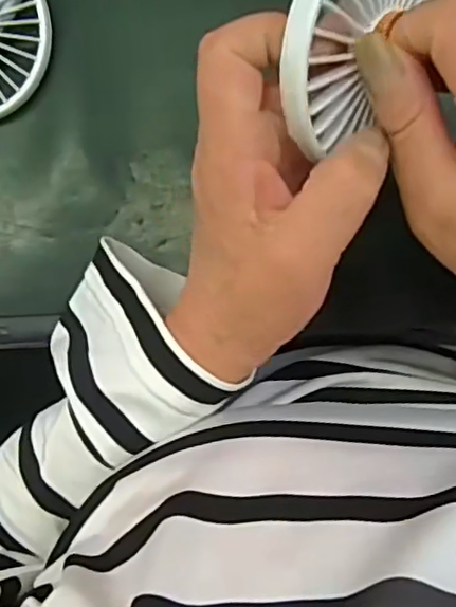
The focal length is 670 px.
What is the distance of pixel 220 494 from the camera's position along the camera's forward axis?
0.23m

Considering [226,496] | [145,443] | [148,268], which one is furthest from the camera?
[148,268]

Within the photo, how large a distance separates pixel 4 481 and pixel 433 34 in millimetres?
251

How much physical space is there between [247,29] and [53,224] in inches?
6.31

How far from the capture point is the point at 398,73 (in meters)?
0.23

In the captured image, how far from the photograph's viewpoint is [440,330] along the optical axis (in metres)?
0.34

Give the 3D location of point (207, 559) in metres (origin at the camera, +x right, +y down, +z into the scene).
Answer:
(-0.007, 0.081, 0.209)

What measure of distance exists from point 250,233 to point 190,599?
0.12m

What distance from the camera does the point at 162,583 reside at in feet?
0.66

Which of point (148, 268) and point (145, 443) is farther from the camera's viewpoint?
point (148, 268)

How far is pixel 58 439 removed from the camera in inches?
11.45

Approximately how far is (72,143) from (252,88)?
0.14 metres

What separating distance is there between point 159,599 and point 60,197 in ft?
0.71

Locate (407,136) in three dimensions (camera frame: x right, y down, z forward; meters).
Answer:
(0.060, -0.056, 0.234)

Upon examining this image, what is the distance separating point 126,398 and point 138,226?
0.10 m

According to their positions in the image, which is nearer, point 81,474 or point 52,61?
point 81,474

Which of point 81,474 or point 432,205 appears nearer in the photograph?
point 432,205

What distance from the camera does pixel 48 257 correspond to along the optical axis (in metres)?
0.34

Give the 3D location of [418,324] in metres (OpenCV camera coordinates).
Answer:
(0.093, 0.011, 0.342)

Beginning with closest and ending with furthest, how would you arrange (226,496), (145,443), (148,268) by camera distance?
1. (226,496)
2. (145,443)
3. (148,268)

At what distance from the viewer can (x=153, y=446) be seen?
0.899 feet

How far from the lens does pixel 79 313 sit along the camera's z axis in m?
0.33

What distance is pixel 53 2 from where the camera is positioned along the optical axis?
34.4 centimetres
